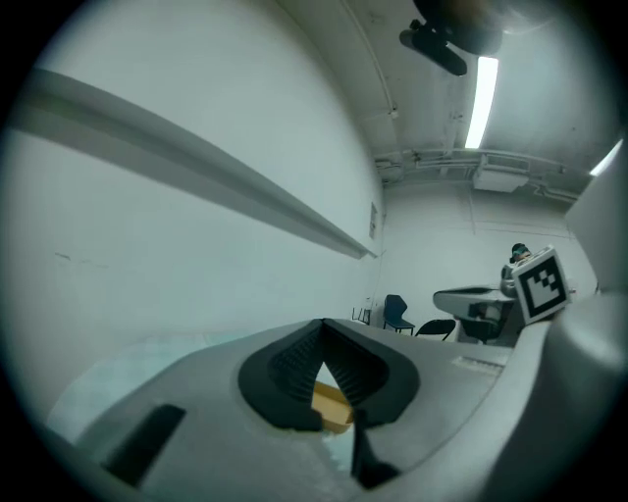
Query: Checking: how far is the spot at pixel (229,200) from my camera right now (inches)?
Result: 25.0 in
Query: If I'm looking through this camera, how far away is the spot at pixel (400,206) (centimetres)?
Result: 266.0 cm
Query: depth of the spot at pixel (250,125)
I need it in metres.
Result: 0.503 m
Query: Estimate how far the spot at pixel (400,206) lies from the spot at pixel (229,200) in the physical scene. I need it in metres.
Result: 3.001 m
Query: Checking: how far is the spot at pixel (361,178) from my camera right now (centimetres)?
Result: 168.8 cm
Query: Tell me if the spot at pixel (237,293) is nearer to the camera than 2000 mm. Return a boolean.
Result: True
